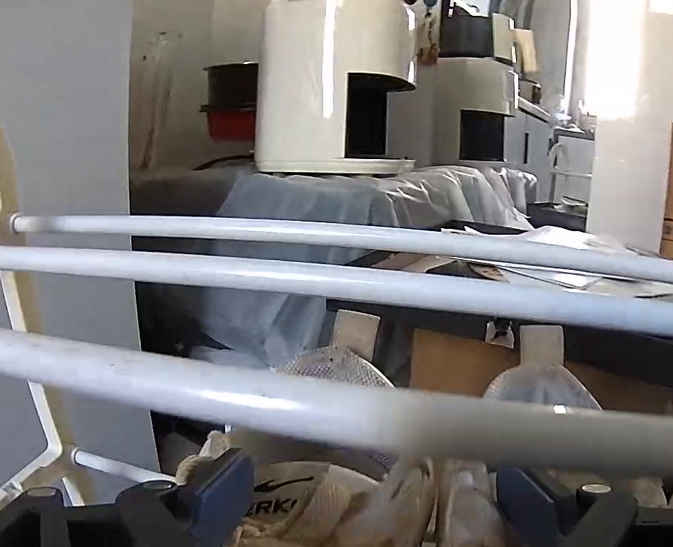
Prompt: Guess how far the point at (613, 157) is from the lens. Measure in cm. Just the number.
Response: 76.8

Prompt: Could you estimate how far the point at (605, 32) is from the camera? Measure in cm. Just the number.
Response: 74.1

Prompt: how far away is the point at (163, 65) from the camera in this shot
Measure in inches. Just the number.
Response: 31.9

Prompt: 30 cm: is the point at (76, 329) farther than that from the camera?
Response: yes

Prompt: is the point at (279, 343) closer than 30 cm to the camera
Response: no

